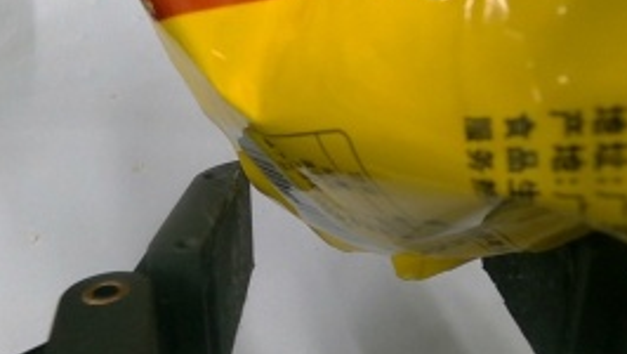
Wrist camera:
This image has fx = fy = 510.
Measured point to point, the surface at <12, 185> and the surface at <470, 352> are 0.16 meters apart.
Looking through the camera, the surface at <147, 185> is about 0.18 meters away.
distance from the surface at <326, 348> to the surface at <135, 119> is roughly 0.12 meters
From the lens, the surface at <12, 185> is about 0.19 meters away.
Looking through the camera, the surface at <470, 352> is about 0.13 meters away.
distance from the surface at <147, 185> to the surface at <602, 279> is roughly 0.15 meters
